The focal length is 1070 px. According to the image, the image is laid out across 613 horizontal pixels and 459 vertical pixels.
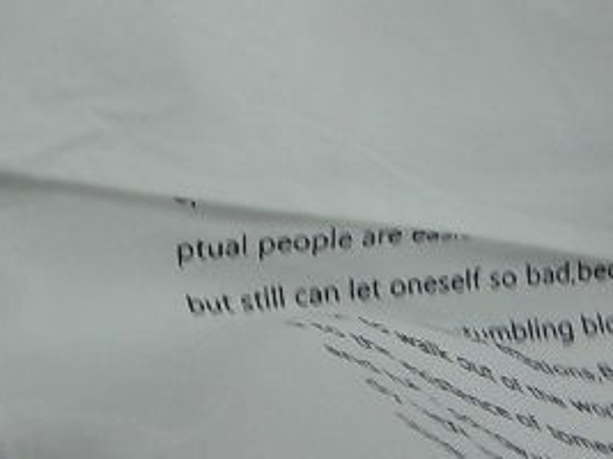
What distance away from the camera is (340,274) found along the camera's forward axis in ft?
1.21

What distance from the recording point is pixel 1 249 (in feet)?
1.18

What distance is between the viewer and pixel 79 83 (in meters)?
0.35

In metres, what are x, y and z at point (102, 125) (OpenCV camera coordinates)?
(-0.069, -0.035, 0.356)

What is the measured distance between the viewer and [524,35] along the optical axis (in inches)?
15.54

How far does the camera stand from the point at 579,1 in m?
0.40

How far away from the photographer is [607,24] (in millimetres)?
402

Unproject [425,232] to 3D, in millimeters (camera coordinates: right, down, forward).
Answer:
(41, 1, 378)

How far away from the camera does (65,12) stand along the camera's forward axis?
35.2 cm

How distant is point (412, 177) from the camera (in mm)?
379

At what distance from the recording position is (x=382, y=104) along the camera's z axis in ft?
1.25
